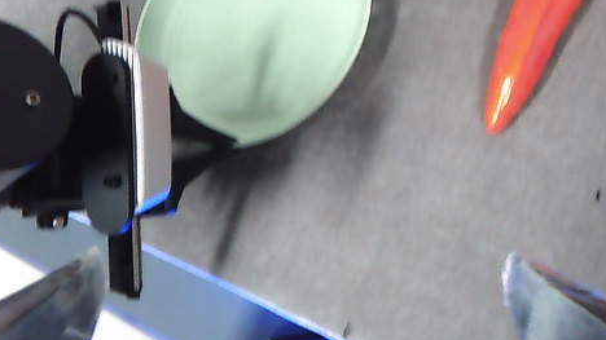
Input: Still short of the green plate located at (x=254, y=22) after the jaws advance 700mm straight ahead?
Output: no
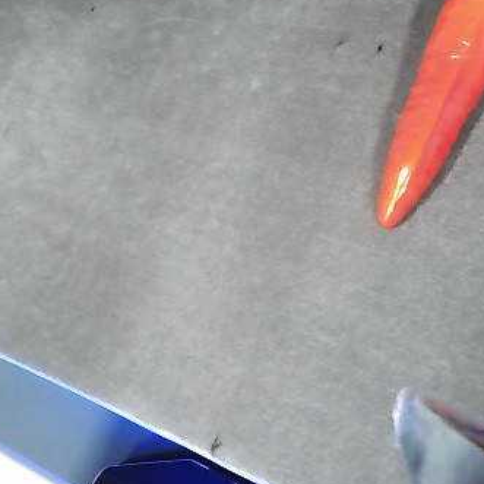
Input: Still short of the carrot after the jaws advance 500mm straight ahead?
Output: no
